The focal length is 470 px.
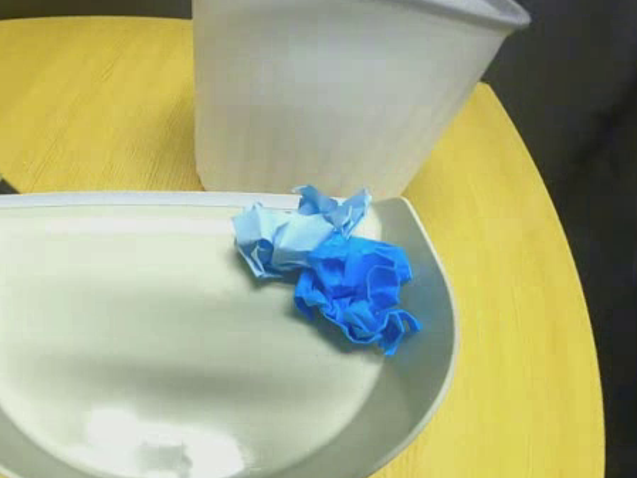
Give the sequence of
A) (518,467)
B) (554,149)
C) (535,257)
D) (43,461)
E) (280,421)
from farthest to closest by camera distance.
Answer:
(554,149) > (535,257) > (518,467) > (280,421) > (43,461)

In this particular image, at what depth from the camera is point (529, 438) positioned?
0.950 ft

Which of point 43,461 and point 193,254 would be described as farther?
point 193,254

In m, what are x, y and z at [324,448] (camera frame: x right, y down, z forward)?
(0.006, 0.081, 0.143)

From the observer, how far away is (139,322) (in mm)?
158

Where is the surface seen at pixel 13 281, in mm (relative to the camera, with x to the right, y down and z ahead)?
(-122, 16, 152)

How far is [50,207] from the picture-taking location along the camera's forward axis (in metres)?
0.172

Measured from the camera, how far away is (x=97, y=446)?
0.405 feet

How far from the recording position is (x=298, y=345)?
0.169 meters

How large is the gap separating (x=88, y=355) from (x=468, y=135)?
49.8 centimetres

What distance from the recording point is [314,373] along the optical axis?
163 mm

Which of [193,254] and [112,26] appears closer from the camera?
[193,254]

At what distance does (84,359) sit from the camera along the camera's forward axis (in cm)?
14.3

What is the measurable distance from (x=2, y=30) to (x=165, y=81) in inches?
13.53

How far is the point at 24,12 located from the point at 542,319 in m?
0.815

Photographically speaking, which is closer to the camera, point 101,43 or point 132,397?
point 132,397

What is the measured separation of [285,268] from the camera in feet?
0.605

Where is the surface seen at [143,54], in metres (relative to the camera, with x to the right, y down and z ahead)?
(-0.192, -0.266, 0.488)

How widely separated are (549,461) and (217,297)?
0.981 ft

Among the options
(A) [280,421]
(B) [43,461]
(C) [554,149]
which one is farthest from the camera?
(C) [554,149]

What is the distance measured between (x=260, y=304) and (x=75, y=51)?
0.506m

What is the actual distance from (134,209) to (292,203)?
0.069m

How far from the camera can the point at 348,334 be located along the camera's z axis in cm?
17.2
